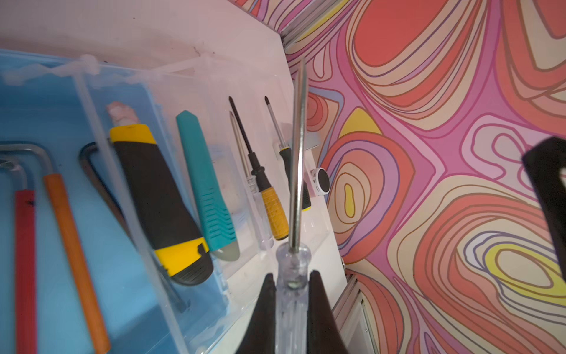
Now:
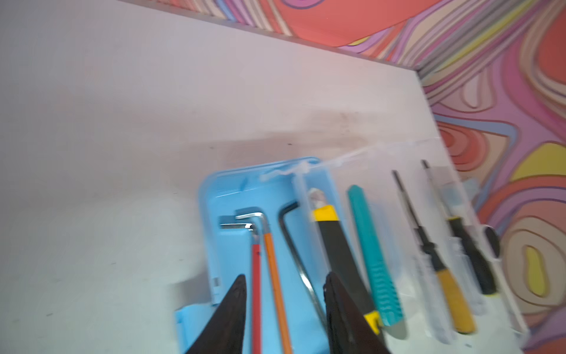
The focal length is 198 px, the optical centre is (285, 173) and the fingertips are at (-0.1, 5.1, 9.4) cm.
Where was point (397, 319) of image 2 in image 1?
[228, 242]
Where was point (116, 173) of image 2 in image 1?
out of view
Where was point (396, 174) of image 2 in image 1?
[232, 101]
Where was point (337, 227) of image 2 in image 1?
[153, 151]
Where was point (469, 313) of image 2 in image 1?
[286, 221]
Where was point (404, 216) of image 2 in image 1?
[236, 142]
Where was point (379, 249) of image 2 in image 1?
[213, 178]
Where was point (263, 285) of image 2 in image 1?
[42, 246]
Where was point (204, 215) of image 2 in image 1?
out of view
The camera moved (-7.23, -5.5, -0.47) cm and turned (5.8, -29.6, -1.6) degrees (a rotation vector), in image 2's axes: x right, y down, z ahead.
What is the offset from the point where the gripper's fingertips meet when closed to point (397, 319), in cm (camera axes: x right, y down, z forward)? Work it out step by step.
In image 1: (228, 242)
Lens distortion: small
Corrected for the turn = (228, 242) rotated by (-5.8, 29.6, 1.6) degrees = (330, 264)
Shift in x = 330 − 397 = -67 px
Pixels from centre = 330 − 285 = 45 px
Depth = (focal length × move right − pixels from centre × move ahead) ÷ shift = (198 × (-7.23) − 45 × (-0.47)) ÷ (-67) = (-1431.54 − (-21.15)) ÷ (-67) = -1410.39 ÷ (-67) = 21.1 cm
Right of the camera ≈ 12.0 cm
Down from the camera ≈ 14.5 cm
From the fingertips = (right, down, depth) − fingertips = (12.0, 14.5, 21.1) − (-0.1, 5.1, 9.4) = (12.1, 9.4, 11.7) cm
If I closed now, would that point be between the fingertips? no
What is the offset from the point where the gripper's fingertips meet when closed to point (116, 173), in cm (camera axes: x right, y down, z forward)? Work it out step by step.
In image 1: out of view, so can't triangulate
Depth ≈ 22.9 cm
Right of the camera = (x − centre x) × depth ÷ focal length = (116 − 285) × 22.9 ÷ 198 = -19.5 cm
Down from the camera = (y − centre y) × depth ÷ focal length = (173 − 173) × 22.9 ÷ 198 = 0.0 cm
From the fingertips = (right, down, depth) − fingertips = (-19.5, 0.0, 22.9) − (-0.1, 5.1, 9.4) = (-19.4, -5.1, 13.5) cm
If I closed now, would that point be between the fingertips? no
